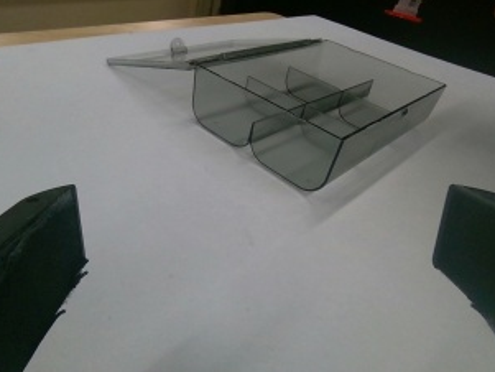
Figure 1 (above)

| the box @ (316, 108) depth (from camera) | 11.7 inches |
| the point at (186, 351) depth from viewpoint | 5.3 inches |
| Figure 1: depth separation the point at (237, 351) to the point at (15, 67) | 6.3 inches |
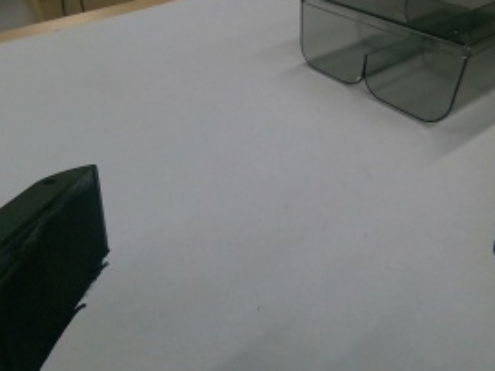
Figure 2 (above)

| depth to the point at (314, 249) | 6.4 inches |
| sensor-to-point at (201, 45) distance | 12.9 inches |
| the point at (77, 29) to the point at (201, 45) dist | 5.1 inches |
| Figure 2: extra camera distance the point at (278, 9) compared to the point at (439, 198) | 7.9 inches |
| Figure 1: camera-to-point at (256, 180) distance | 9.1 inches |
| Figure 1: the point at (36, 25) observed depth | 52.5 inches |
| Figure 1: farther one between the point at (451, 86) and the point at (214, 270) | the point at (451, 86) |
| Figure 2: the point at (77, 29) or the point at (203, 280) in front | the point at (203, 280) |
